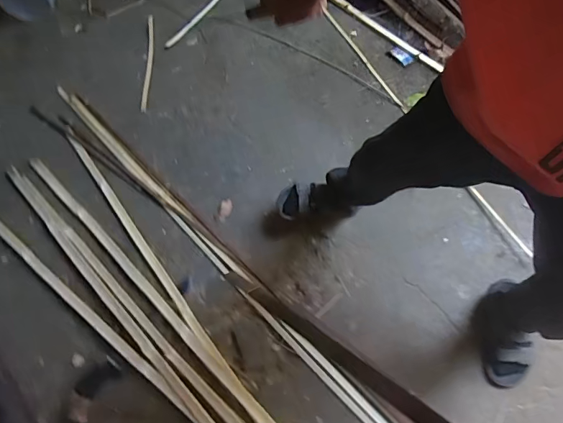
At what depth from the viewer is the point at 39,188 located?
1304 millimetres

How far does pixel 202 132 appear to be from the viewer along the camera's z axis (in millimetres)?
1260

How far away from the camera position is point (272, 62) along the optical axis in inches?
53.98

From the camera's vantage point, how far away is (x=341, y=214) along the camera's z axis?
3.701 feet

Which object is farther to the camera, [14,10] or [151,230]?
[14,10]

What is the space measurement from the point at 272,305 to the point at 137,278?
1.242 feet

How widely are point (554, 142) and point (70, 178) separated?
133.2cm

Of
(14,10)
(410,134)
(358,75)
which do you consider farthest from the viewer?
(14,10)

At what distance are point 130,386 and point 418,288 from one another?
752 millimetres

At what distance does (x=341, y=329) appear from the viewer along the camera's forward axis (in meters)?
1.03

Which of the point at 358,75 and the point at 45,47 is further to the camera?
the point at 45,47

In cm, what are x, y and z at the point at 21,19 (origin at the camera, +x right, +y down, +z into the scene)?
(-91.8, -69.0, 154.5)

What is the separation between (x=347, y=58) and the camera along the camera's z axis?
1.35 m

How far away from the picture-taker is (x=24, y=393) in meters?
1.10

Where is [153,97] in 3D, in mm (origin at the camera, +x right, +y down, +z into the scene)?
(-399, -364, 1338)

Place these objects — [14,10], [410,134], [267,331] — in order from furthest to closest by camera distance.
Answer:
1. [14,10]
2. [267,331]
3. [410,134]

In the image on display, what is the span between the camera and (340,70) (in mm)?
1331

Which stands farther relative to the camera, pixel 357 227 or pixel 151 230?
pixel 151 230

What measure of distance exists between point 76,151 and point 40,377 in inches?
25.59

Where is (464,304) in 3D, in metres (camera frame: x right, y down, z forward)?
(0.469, 0.238, 1.003)

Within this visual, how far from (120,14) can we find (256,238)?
1.09 metres

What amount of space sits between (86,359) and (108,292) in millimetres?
167

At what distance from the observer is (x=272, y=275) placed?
1.12 metres
